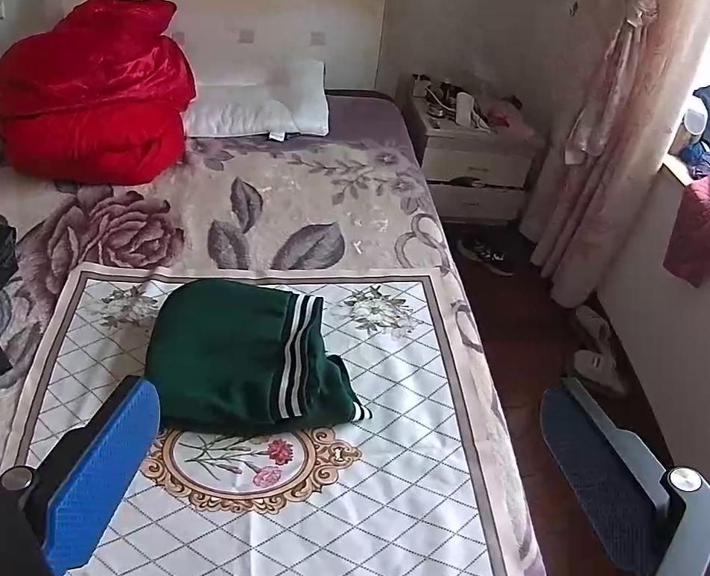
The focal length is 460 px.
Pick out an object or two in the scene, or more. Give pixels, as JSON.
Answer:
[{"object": "white diamond-patterned mat", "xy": [293, 546]}]

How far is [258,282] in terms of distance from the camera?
117.9 centimetres

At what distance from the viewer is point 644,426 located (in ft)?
4.624

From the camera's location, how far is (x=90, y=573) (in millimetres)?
624

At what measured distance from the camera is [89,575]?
619 millimetres

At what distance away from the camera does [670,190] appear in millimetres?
1331
